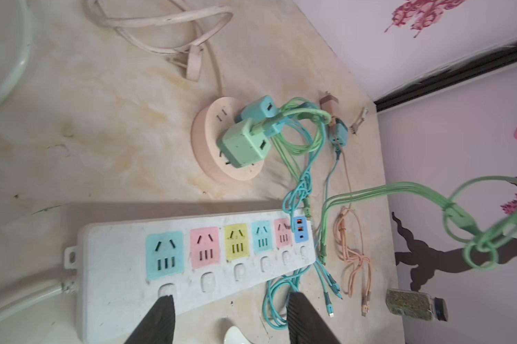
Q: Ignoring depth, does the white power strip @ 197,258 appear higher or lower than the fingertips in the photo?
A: higher
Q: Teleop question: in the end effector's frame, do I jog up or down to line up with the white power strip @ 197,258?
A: down
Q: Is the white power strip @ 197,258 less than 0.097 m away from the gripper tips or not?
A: no
